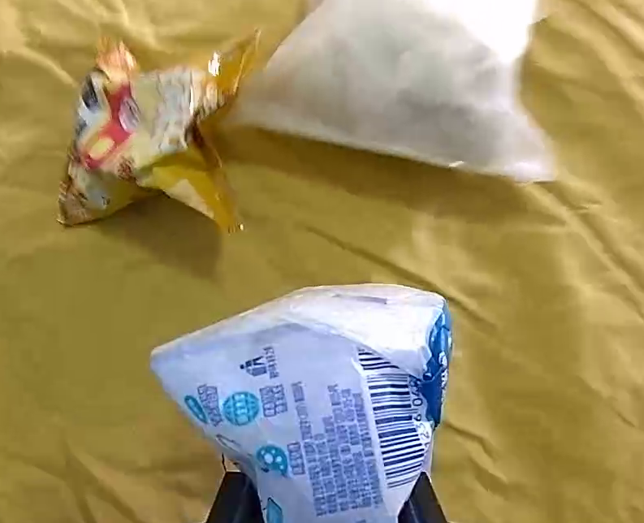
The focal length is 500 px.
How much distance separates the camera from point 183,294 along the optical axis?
0.187 m

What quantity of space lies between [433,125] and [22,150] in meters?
0.177

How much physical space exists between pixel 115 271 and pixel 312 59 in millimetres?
116

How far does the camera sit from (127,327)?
0.182m

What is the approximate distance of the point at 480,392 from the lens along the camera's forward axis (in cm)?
18.9

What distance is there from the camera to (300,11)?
219 millimetres

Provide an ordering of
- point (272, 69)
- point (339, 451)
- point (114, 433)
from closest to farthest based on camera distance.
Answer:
1. point (339, 451)
2. point (114, 433)
3. point (272, 69)

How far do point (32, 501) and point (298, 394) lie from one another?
5.78 inches

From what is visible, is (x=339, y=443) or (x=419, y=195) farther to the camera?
(x=419, y=195)

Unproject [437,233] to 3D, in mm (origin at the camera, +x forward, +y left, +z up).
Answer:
(202, -47, 12)

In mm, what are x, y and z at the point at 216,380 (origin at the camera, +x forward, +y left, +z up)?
(98, 22, -24)

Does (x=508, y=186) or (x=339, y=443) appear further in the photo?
(x=508, y=186)

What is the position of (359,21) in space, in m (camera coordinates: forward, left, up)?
(0.185, -0.015, 0.098)

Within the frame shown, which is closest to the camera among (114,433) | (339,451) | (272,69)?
(339,451)

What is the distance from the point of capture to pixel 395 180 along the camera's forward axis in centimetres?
20.5

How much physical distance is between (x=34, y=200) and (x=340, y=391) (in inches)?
6.50

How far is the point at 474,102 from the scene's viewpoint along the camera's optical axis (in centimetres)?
19.3

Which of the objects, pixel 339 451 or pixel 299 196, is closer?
pixel 339 451

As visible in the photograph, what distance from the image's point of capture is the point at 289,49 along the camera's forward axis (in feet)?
0.641

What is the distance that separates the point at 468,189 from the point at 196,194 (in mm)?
112

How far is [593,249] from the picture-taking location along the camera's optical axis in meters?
0.204

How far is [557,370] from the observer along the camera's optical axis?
0.192m

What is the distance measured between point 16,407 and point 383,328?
15.8cm
